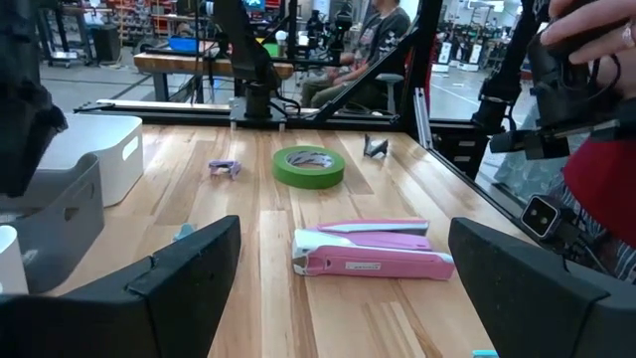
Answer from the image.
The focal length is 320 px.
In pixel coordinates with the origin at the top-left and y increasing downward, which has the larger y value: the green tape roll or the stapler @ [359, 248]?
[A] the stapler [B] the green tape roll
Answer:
[A] the stapler
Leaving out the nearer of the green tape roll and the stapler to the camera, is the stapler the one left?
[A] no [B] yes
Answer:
[A] no
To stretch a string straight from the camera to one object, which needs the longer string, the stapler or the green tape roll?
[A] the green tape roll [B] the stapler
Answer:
[A] the green tape roll
